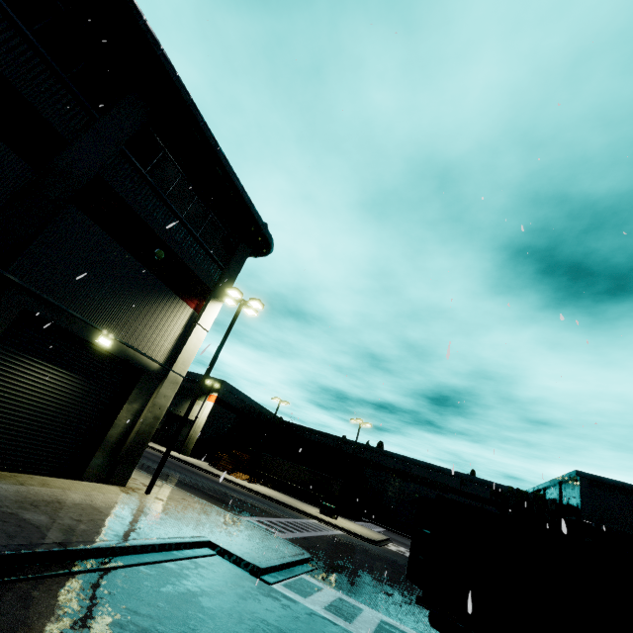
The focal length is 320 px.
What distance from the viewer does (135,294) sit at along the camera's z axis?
12773 mm

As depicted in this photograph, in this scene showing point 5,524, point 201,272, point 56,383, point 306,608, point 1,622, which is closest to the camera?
point 1,622

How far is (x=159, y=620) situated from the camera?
5.65 meters

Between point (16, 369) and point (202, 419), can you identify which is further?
point (202, 419)

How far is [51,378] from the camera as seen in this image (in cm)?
1079

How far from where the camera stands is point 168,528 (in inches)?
389

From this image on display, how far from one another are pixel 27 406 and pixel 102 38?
12.5 meters

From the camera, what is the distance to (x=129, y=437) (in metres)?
13.2

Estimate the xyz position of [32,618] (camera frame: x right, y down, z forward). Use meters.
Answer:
(-4.13, 4.39, 4.60)

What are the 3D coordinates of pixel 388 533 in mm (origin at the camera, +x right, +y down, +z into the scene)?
(9459, 28638, 41750)

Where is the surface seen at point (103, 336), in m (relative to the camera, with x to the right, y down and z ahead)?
(-7.88, 0.75, 11.70)

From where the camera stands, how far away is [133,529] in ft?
28.5

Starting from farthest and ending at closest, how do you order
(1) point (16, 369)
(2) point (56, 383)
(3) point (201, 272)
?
(3) point (201, 272) > (2) point (56, 383) > (1) point (16, 369)

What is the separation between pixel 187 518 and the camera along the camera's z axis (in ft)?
38.8

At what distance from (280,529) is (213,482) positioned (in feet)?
41.0

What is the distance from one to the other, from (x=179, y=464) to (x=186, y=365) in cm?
2232

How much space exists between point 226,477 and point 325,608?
1092 inches

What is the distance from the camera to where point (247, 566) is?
375 inches

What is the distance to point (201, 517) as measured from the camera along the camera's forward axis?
12.7m

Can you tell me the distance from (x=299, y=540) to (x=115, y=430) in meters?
11.0

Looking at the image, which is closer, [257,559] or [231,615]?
[231,615]

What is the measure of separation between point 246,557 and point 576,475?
55.2 m

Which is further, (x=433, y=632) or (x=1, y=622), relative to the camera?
(x=433, y=632)
